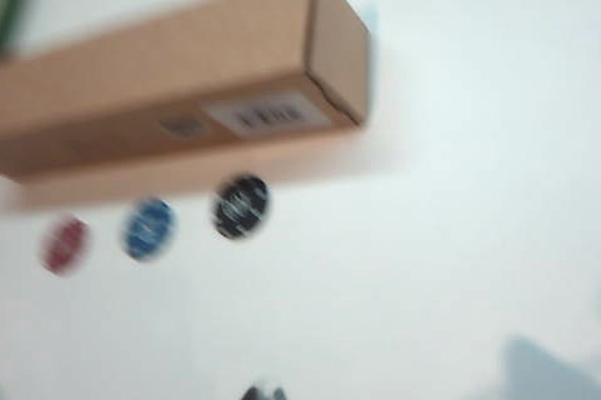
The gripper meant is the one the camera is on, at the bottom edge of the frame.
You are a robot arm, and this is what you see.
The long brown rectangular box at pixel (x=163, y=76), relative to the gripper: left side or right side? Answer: Left, that's it.
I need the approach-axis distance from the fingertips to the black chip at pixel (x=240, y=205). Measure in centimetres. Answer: Roughly 20.0 cm.
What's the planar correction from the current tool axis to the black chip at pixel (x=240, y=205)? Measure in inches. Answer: To center the black chip at pixel (x=240, y=205) on the tool axis, the gripper moves 1.5 in to the left and 4.1 in down.
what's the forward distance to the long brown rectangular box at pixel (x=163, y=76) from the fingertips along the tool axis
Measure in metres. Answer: About 0.213 m, forward only.
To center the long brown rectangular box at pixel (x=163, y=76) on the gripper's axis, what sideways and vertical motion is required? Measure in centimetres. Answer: Move 7.6 cm to the left and 3.2 cm down.
